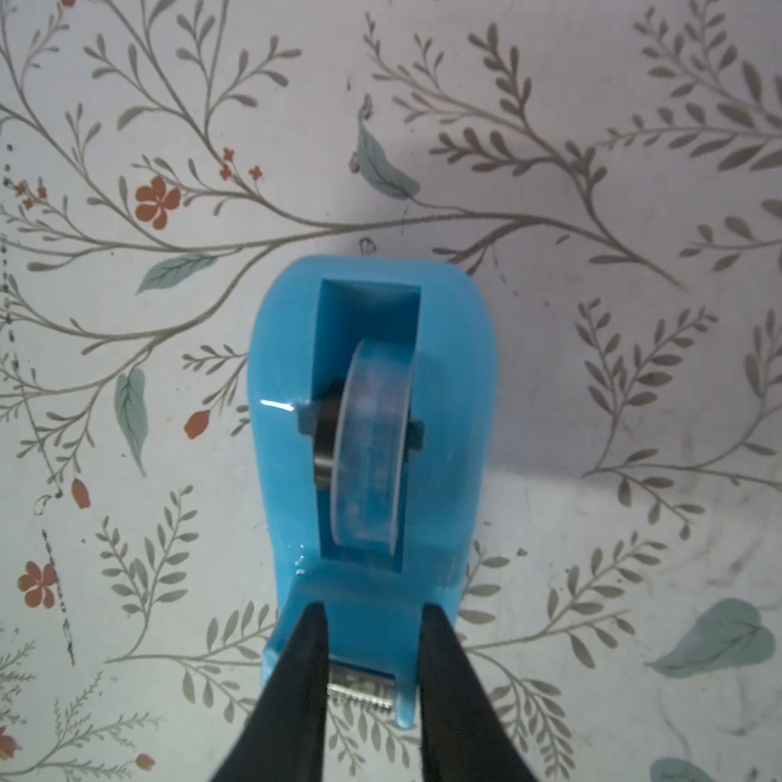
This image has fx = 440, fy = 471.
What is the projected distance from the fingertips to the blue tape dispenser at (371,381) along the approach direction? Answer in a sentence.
In the gripper's forward direction, the gap from the tips to the blue tape dispenser at (371,381) measures 1.4 cm.
